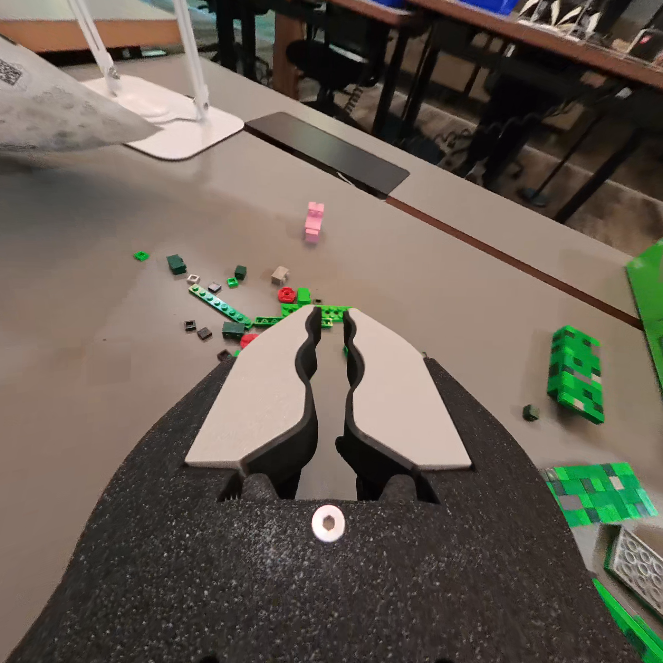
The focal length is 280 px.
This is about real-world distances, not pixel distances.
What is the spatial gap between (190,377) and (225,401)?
0.136 m

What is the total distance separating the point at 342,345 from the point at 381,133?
79.15 inches

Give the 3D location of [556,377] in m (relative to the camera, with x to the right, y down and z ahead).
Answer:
(0.197, 0.040, 0.243)

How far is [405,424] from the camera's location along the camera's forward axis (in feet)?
0.236

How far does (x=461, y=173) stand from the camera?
2.072 m

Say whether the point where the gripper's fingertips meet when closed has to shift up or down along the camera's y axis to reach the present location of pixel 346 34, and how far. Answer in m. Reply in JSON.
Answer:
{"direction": "up", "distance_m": 1.391}

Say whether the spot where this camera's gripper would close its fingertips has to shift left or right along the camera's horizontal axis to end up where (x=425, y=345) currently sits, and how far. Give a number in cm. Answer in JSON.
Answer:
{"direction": "right", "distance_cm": 8.4}

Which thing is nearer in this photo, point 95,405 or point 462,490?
point 462,490

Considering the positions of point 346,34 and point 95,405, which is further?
point 346,34

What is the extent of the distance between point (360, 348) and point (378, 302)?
0.580ft

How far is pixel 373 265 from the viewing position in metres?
0.297

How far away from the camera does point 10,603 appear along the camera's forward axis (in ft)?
0.402

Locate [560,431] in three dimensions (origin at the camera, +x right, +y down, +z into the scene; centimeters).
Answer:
(18.4, 8.0, 22.4)

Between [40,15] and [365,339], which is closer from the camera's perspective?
[365,339]

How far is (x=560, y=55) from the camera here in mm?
1045

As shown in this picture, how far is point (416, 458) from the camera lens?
0.210 feet

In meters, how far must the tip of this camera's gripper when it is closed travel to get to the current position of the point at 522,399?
0.197

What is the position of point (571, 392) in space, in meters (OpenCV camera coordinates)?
(0.194, 0.050, 0.225)

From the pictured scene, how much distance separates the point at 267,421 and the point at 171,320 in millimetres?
183

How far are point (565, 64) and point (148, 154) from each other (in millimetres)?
1578

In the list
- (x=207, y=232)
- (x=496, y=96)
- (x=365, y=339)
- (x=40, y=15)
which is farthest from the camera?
(x=496, y=96)

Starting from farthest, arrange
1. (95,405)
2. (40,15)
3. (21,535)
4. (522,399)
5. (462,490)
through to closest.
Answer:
(40,15)
(522,399)
(95,405)
(21,535)
(462,490)

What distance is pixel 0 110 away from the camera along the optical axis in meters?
0.177

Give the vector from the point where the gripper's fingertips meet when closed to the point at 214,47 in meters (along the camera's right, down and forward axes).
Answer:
(-1.012, -2.454, 2.273)

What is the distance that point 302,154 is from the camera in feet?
1.358

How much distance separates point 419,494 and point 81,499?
7.14 inches

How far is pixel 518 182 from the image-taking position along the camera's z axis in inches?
91.87
